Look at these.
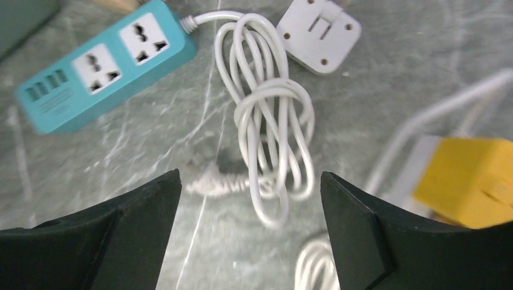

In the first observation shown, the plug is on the left.
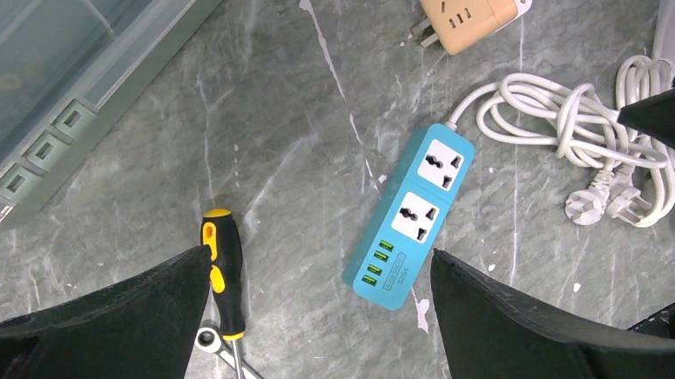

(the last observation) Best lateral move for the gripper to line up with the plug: right.
